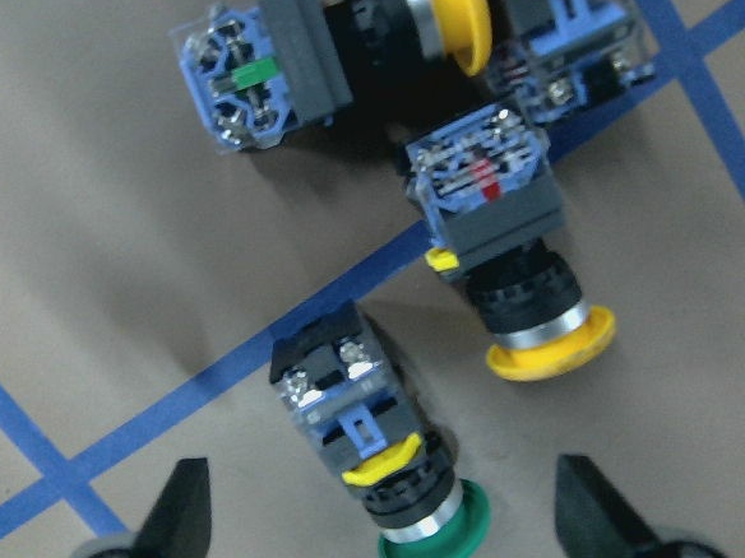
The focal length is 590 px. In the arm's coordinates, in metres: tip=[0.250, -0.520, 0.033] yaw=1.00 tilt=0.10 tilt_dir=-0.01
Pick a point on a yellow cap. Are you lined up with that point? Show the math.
Yellow cap: at (559, 357)
Going straight down, the gripper lands at: (384, 461)
Gap right in the picture ≈ 0.049 m
Gap up in the picture ≈ 0.027 m
Picture right, in the arm's axes = (cos(yaw), sin(yaw)) = (cos(1.00), sin(1.00)) = (0.540, 0.841)
Picture up, in the arm's axes = (-sin(yaw), cos(yaw)) = (-0.841, 0.540)
Move = gap right * picture right + gap up * picture up = 0.049 * (0.540, 0.841) + 0.027 * (-0.841, 0.540) = (0.004, 0.056) m
Goal = tip + move = (0.250, -0.520) + (0.004, 0.056) = (0.254, -0.464) m
Distance to move = sqrt(0.004^2 + 0.056^2) = 0.056 m
Lined up (within 0.02 m)? 0.056 >= 0.02, so no
